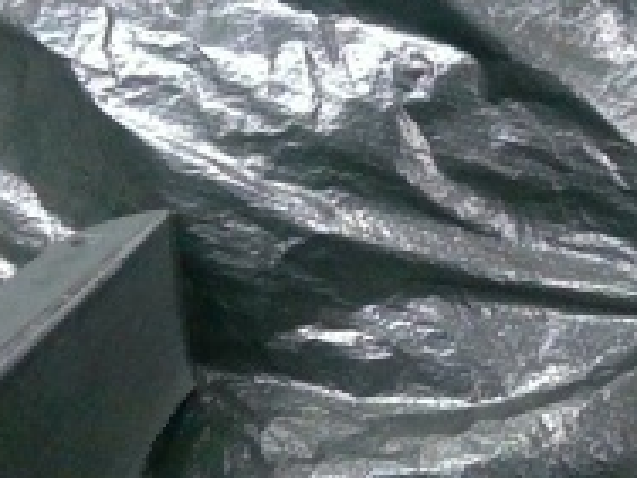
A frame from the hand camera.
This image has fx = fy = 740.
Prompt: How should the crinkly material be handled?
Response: Pinch a raised fold and lift it gently, so that it doesn't tear or slip.

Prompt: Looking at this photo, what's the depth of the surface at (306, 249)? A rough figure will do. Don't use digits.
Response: eleven centimetres

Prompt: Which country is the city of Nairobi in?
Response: Nairobi is in Kenya.

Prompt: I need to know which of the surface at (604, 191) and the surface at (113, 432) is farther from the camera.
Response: the surface at (604, 191)

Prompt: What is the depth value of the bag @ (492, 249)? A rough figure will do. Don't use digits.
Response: ten centimetres

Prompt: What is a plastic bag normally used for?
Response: It is normally used for holding or carrying things, or for collecting rubbish.

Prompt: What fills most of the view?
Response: Most of the view is filled with dark, shiny, crumpled material that looks like plastic.

